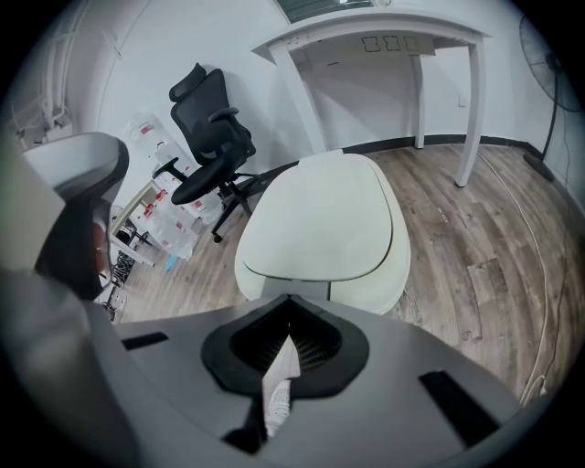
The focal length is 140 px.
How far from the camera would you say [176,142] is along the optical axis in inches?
38.91

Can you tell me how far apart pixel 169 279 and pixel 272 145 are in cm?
146.1

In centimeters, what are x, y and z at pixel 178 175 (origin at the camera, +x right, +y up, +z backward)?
(-78.2, 36.2, -76.9)

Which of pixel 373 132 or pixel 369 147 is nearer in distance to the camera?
pixel 373 132

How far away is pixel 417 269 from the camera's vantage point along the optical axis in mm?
370

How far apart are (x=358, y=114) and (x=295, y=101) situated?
667 mm

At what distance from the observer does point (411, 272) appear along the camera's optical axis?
0.374 meters

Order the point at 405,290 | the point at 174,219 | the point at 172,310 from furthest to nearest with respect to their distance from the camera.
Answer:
the point at 174,219, the point at 172,310, the point at 405,290

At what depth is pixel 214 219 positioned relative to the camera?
3.973 ft

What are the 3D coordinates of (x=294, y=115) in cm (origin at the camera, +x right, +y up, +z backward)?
(2.6, 78.7, -80.8)

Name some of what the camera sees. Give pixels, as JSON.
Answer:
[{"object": "bin", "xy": [320, 224]}]

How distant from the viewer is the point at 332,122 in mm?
802

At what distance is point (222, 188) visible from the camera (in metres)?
0.786

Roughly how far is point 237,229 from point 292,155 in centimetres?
73.5

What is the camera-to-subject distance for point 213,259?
85.6 cm

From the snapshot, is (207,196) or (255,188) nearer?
(255,188)

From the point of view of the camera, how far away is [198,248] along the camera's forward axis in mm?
1031

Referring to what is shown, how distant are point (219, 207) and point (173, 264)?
2.405ft
